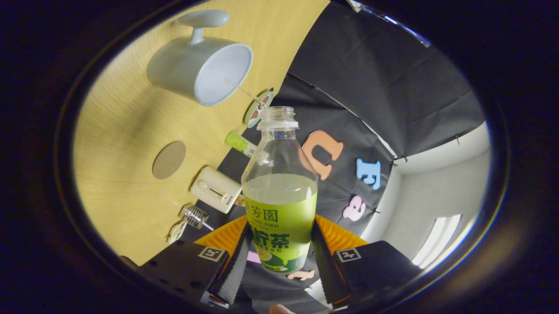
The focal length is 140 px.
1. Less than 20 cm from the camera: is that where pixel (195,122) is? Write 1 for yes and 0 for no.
0
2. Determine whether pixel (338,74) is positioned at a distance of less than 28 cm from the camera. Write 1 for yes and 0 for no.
0
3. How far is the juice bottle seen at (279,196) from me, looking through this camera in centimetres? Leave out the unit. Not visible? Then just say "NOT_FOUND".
9.2
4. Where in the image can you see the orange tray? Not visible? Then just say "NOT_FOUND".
NOT_FOUND
